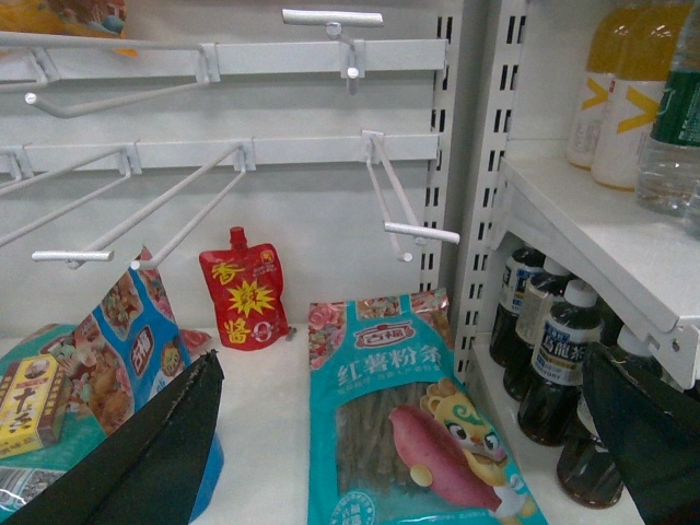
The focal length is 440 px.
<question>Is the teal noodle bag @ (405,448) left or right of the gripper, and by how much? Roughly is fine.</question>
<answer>Right 0.03 metres</answer>
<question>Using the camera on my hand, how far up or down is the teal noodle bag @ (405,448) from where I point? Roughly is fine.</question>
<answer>Down 0.28 metres</answer>
